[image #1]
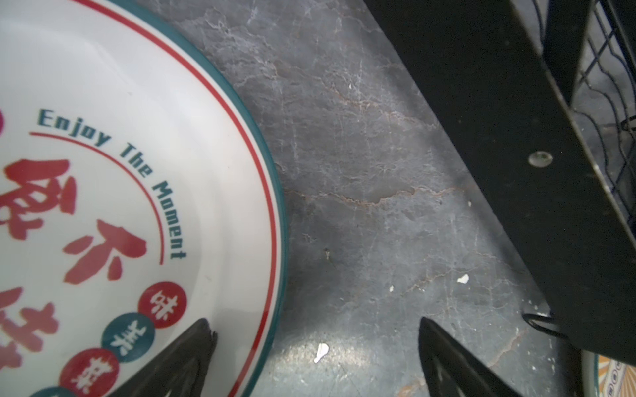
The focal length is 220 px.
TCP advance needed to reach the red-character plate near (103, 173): 3.3cm
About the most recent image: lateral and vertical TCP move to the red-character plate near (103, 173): left: 9.3cm, up: 5.4cm
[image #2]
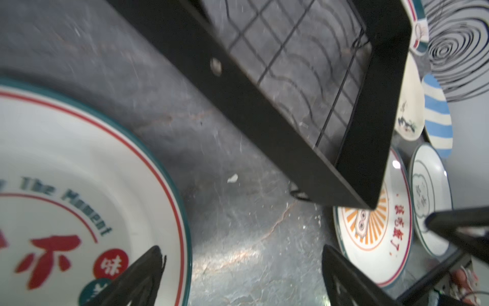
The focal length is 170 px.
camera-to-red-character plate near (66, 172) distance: 10.9cm
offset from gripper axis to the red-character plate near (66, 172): left: 11.1cm, up: 3.0cm
